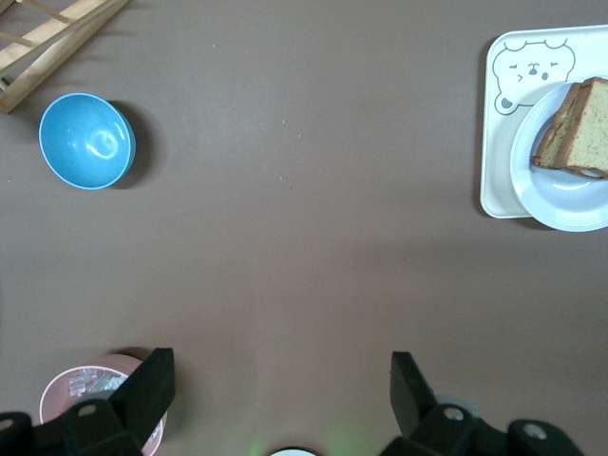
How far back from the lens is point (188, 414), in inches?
Point (188, 414) sits about 26.7in away.
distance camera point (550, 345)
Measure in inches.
The depth is 24.5in.
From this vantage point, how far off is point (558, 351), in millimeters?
Depth: 623mm.
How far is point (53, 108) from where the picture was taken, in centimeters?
The depth is 51.8cm.
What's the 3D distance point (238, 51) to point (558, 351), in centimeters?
My estimate is 71.3cm.
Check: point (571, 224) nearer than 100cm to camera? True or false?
True
